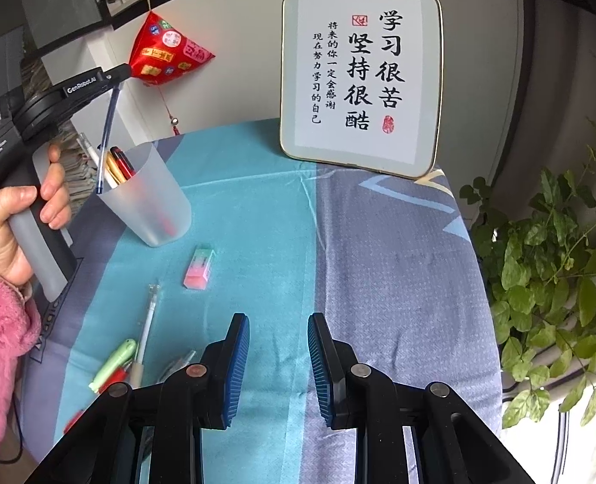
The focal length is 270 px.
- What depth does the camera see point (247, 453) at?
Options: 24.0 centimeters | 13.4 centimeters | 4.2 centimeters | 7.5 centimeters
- 13.4 centimeters
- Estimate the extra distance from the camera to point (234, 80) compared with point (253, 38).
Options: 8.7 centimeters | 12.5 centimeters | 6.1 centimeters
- 8.7 centimeters
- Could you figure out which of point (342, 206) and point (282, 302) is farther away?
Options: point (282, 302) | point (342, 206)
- point (342, 206)
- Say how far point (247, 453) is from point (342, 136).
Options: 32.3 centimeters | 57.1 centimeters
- 32.3 centimeters
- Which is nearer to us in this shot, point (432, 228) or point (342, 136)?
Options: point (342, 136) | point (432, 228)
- point (432, 228)
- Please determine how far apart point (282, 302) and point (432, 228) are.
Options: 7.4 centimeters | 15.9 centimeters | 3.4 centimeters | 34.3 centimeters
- 15.9 centimeters
